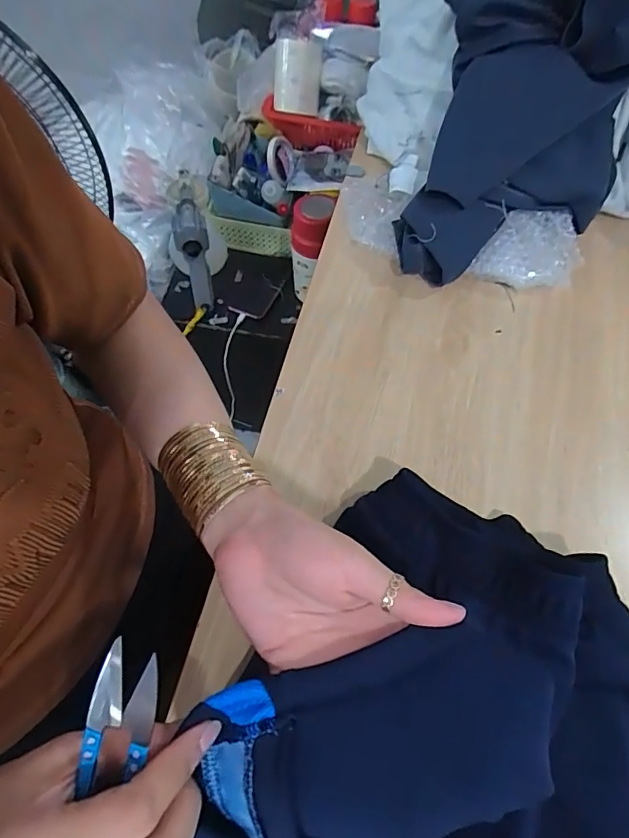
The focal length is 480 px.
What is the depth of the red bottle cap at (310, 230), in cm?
82.6
